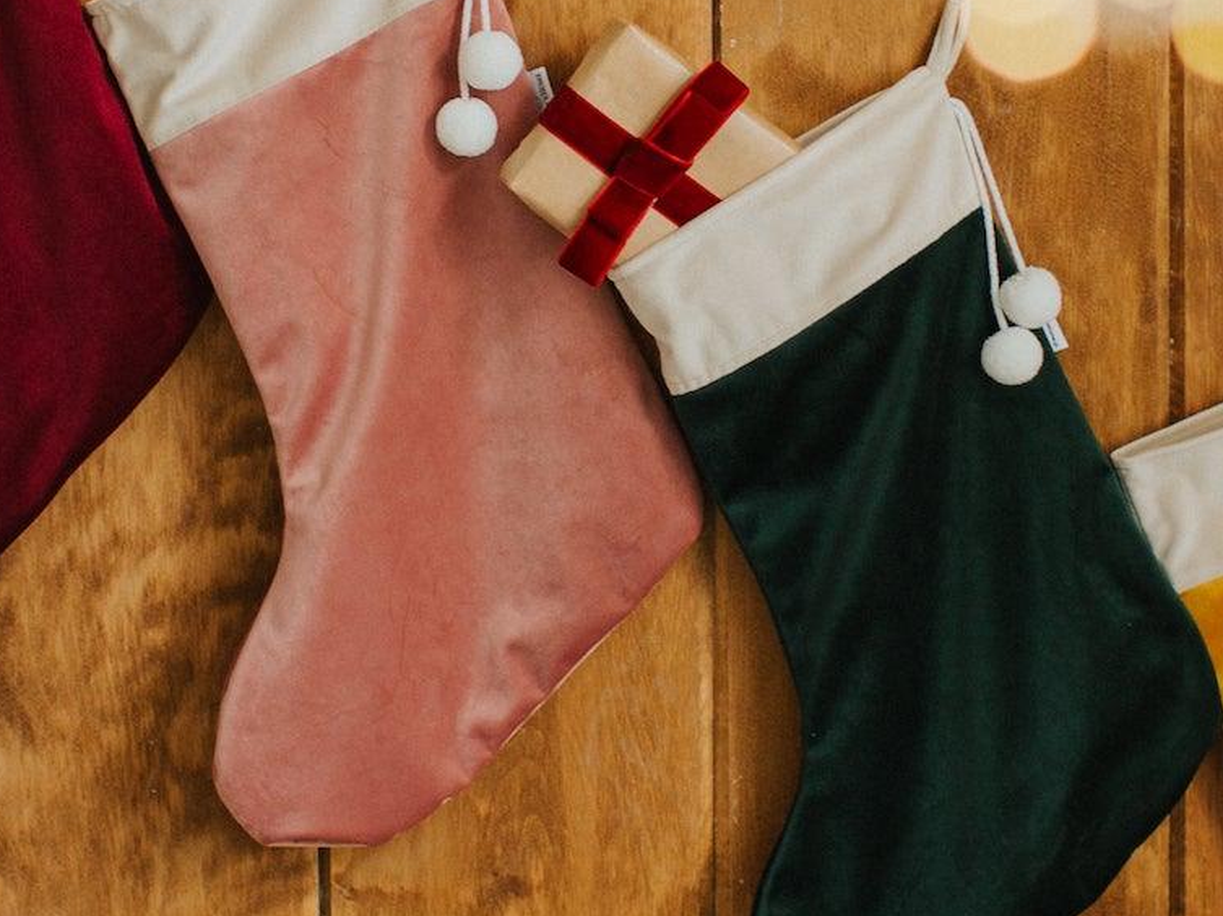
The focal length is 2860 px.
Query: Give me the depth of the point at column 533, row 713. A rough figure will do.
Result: 120 centimetres.
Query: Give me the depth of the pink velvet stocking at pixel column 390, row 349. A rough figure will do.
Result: 116 centimetres.
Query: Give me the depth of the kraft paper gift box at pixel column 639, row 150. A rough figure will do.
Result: 114 centimetres.
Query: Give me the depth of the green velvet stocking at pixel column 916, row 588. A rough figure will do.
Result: 118 centimetres.
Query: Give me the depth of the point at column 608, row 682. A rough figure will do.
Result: 123 centimetres.
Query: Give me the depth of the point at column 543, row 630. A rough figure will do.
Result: 118 centimetres.
